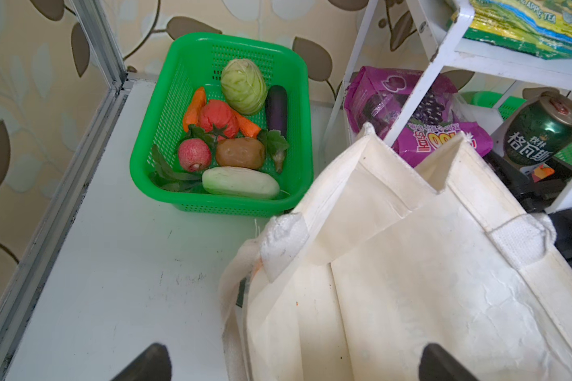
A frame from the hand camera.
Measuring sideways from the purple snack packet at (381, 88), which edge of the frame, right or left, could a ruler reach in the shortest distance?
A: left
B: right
B
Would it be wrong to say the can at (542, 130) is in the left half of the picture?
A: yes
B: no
A
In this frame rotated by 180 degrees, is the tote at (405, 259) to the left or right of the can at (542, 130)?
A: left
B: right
B
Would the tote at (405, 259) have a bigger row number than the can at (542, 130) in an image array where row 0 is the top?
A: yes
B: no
A
